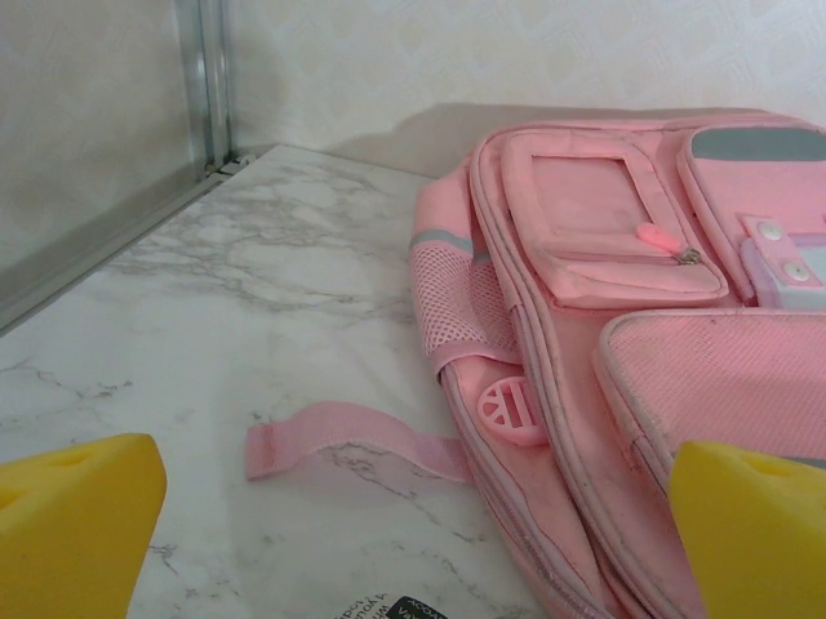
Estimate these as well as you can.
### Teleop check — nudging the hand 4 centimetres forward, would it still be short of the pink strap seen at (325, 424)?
Yes

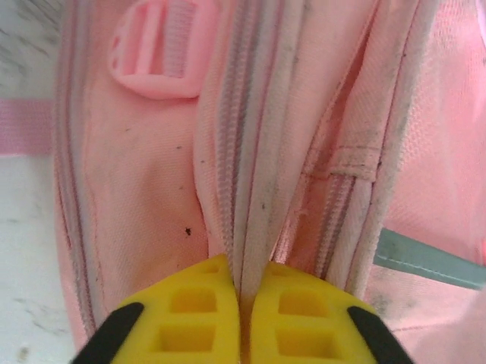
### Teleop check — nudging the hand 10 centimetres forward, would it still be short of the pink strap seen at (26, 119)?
No

